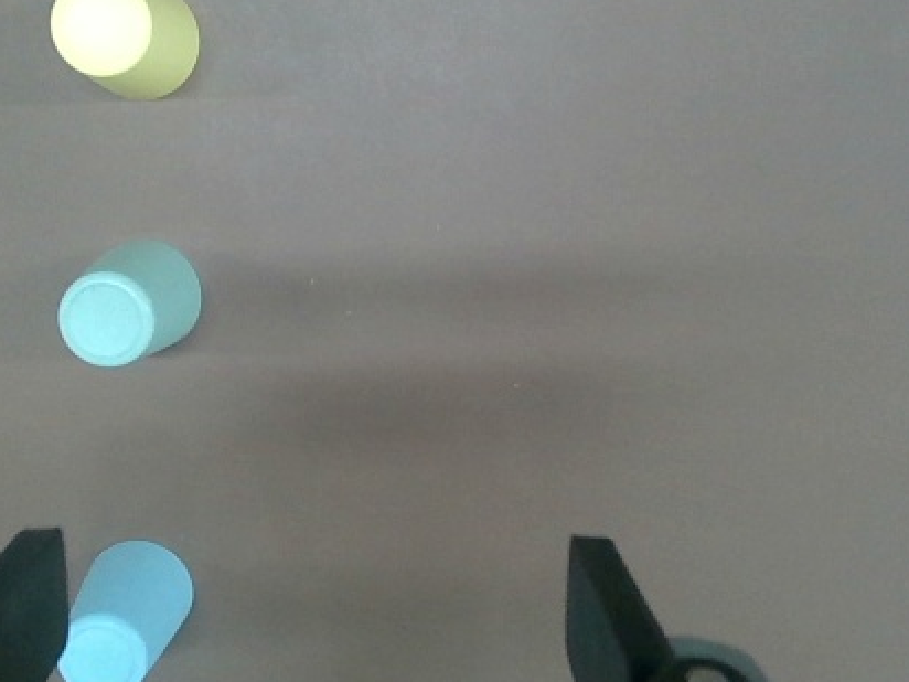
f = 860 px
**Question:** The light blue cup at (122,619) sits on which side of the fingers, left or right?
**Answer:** Left, I think.

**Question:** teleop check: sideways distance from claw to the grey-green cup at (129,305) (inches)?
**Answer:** About 5.1 inches left.

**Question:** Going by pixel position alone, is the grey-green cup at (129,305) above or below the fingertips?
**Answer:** The grey-green cup at (129,305) appears above the fingertips in the image.

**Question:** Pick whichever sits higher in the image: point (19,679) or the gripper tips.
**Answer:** In the image, the gripper tips appear higher than point (19,679).

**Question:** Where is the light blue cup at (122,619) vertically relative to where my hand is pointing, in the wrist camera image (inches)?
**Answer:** That's 8.1 inches down, gripper frame.

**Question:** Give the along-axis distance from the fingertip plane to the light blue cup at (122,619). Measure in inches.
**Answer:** Roughly 12.9 inches ahead of the tips.

